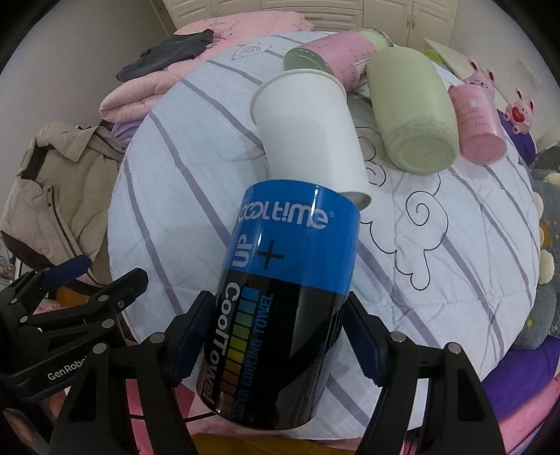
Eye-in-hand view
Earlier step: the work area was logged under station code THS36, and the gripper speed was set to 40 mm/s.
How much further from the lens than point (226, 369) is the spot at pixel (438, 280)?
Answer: 0.040m
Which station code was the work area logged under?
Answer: THS36
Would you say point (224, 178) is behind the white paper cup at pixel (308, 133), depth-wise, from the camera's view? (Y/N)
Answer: Y
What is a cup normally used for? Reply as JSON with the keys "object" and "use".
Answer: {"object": "cup", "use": "holding drinks"}
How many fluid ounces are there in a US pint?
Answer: There are 16 US fluid ounces in a US pint.
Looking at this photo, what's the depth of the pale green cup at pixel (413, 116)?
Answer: 0.103m
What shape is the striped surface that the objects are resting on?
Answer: Round
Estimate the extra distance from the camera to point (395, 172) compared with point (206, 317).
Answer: 0.054m
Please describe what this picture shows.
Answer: A black gripper is around a black container with a blue top, lying on a round striped surface with several cups nearby and clothes and other items around it.
